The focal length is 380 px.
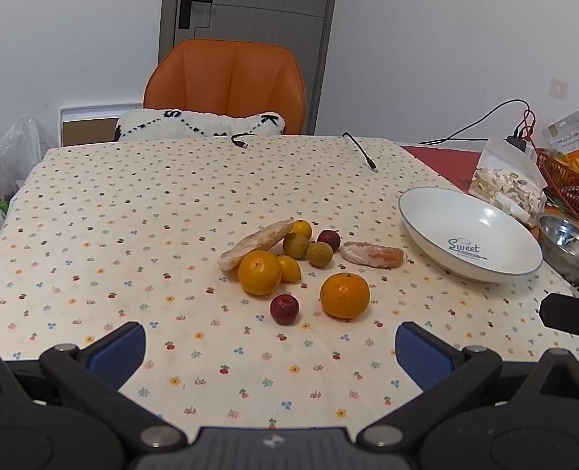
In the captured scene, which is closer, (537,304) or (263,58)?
(537,304)

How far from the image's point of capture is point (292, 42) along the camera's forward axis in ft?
5.90

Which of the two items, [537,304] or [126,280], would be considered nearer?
[126,280]

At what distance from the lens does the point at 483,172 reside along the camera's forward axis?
60.7cm

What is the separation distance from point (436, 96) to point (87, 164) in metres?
1.19

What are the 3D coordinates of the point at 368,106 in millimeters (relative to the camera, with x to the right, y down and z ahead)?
(361, -585, 1639)

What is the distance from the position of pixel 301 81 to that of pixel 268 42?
0.93 meters

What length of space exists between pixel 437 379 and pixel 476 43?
128.6 cm

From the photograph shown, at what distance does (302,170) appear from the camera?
60.3 centimetres

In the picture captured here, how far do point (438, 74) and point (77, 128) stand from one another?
5.086 feet

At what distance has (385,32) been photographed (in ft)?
4.71

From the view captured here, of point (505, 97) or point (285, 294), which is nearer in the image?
point (285, 294)

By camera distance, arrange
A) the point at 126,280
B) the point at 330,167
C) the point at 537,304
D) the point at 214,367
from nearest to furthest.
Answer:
the point at 214,367 < the point at 126,280 < the point at 537,304 < the point at 330,167

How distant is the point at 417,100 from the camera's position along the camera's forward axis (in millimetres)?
1348

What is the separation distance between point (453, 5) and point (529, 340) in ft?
4.03

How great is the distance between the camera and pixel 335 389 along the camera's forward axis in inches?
10.33

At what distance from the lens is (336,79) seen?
6.022ft

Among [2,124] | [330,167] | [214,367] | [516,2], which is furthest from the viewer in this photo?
[2,124]

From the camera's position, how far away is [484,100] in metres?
1.06

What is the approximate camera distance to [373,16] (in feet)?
4.87

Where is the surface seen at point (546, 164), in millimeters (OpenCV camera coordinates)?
(651, -177, 787)

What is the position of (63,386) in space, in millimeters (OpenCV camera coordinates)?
(-52, 35, 71)

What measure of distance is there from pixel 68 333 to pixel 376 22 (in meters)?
1.70
